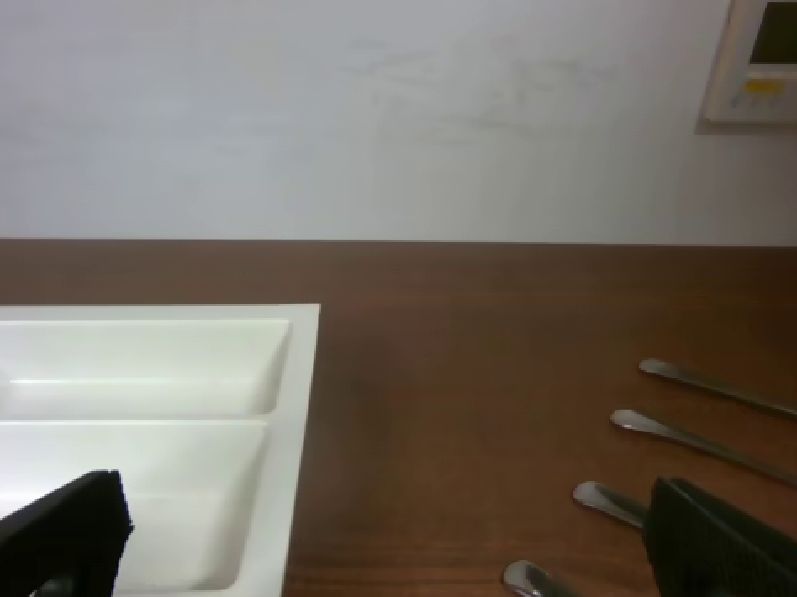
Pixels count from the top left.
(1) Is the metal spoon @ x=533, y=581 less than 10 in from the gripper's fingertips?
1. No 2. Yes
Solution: 2
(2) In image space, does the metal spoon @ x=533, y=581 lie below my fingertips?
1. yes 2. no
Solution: 1
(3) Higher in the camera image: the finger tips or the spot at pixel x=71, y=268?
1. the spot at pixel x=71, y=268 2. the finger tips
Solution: 1
